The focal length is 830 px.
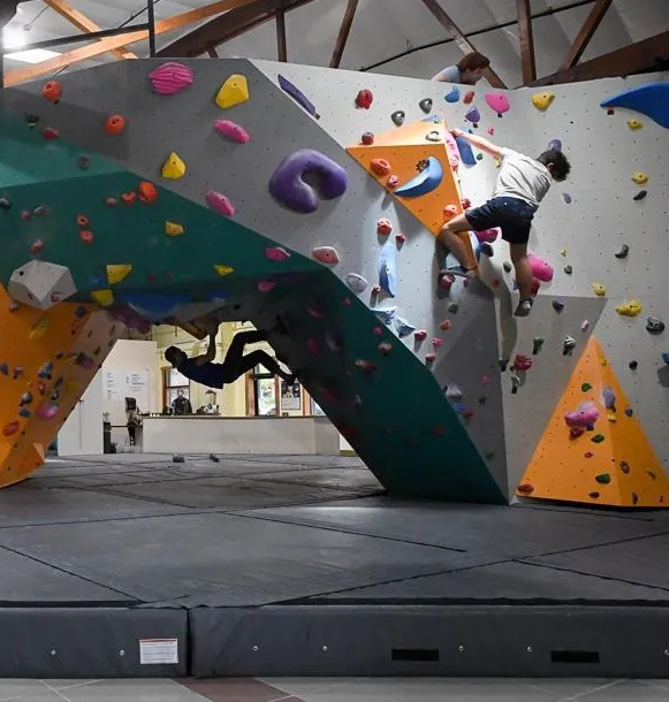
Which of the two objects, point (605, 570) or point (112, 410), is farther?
point (112, 410)

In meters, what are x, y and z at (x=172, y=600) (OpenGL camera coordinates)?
(-0.52, -0.80, -2.65)

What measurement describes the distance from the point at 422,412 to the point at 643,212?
1.93m

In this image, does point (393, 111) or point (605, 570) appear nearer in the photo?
point (605, 570)

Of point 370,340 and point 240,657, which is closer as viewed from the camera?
point 240,657

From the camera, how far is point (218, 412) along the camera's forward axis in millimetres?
16875

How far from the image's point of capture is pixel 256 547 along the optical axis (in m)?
3.74

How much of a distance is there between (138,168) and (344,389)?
190 centimetres

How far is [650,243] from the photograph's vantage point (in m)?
5.29

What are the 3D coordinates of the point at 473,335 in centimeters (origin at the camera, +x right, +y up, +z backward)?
(86, 10, -511)

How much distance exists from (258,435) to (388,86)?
7303mm

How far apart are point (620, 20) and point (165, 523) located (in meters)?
7.43

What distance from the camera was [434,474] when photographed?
217 inches

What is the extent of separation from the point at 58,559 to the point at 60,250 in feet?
8.31

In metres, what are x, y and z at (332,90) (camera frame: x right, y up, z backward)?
(-0.01, 1.58, -5.01)

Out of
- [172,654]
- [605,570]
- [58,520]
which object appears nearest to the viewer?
[172,654]

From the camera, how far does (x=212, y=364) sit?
686 cm

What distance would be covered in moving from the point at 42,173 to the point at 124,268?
2.50 feet

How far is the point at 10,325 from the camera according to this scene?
19.7 ft

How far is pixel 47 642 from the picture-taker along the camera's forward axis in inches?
98.0

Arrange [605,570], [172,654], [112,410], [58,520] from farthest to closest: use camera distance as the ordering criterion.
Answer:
[112,410] → [58,520] → [605,570] → [172,654]

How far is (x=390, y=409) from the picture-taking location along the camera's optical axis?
5.27 m

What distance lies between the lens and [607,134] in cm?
543
